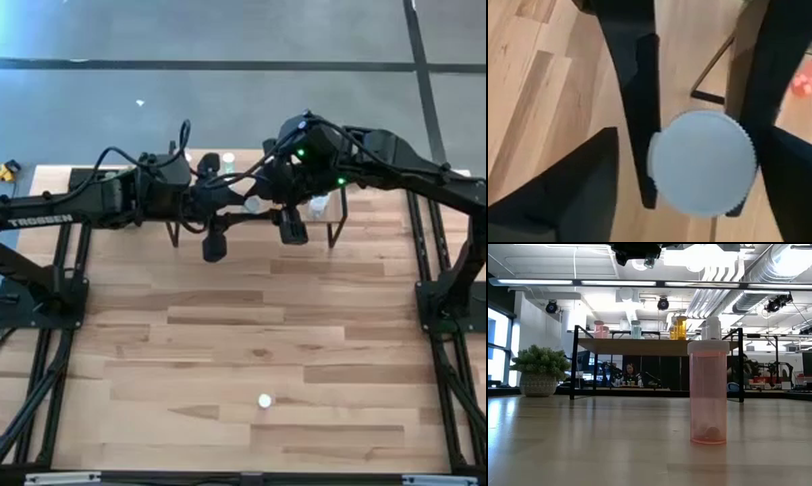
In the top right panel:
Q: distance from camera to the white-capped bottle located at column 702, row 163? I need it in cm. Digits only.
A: 10.4
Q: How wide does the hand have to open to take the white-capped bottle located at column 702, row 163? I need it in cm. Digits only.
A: 2.9
